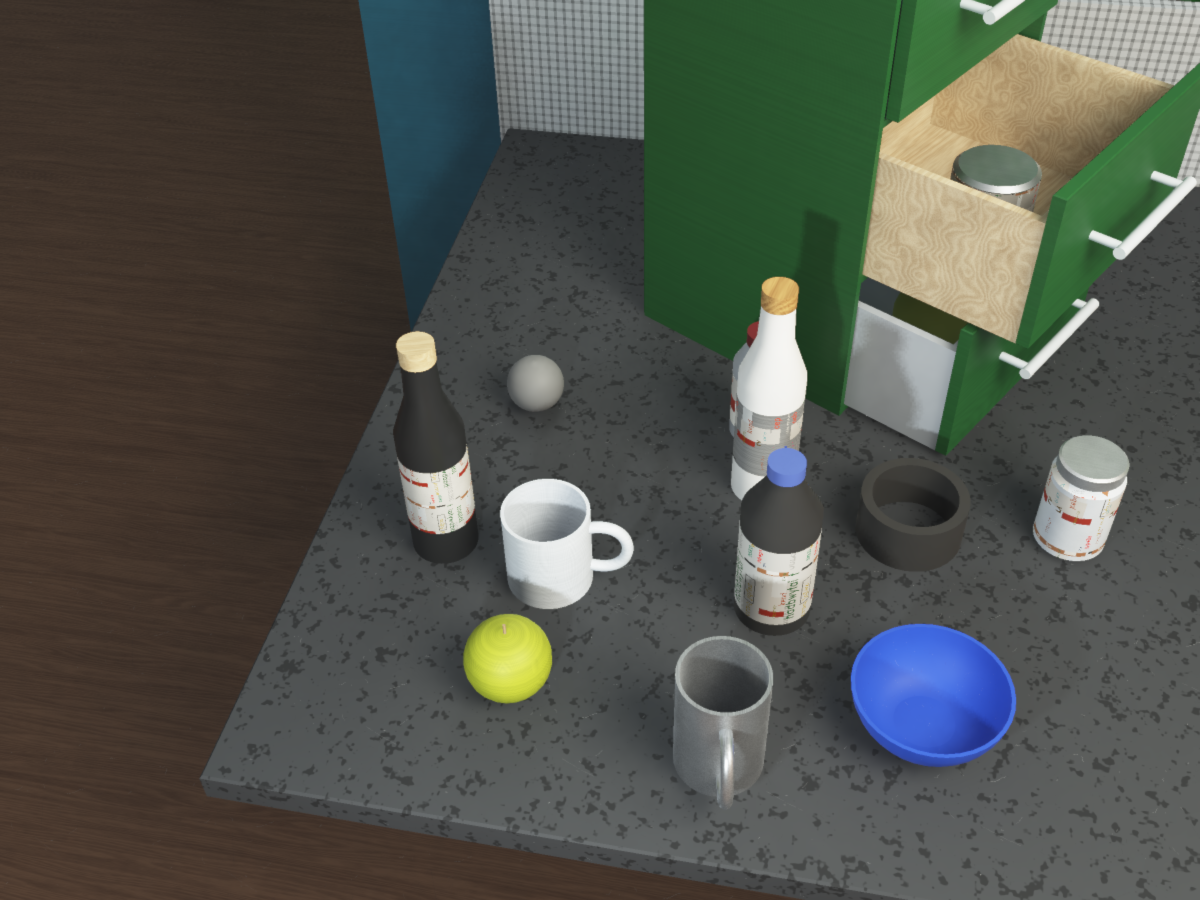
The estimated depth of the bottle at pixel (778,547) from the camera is 104 centimeters.
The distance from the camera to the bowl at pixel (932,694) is 107 centimeters.
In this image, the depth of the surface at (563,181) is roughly 163 centimeters.
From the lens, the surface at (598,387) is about 135 centimeters away.
